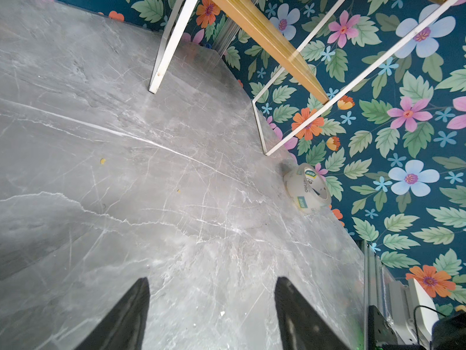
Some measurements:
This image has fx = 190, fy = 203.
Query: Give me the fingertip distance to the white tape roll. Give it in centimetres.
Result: 37.4 cm
